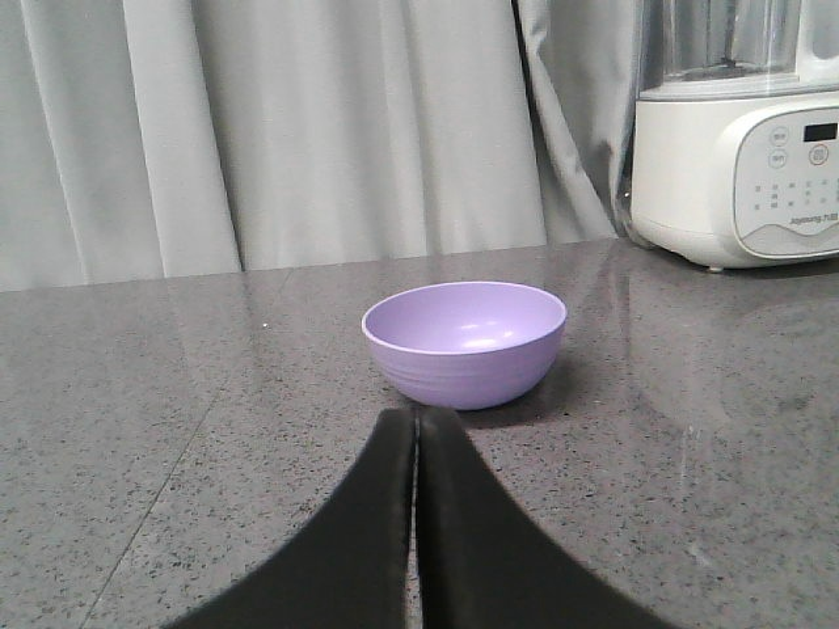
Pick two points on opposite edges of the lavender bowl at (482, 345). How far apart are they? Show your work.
Physical size ~ 11.4 cm
Opposite edges: (370, 345), (559, 345)
Apparent size = 559 - 370 = 189 px
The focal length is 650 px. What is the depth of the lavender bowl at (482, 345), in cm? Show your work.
Distance from the camera = focal length * physical size / apparent size = 650 * 11.4 / 189 = 39.2 cm
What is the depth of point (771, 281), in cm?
60.2
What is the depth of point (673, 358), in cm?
46.4
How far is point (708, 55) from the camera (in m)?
0.708
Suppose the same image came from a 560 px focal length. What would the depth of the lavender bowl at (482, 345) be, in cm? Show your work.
Distance from the camera = focal length * physical size / apparent size = 560 * 11.4 / 189 = 33.8 cm
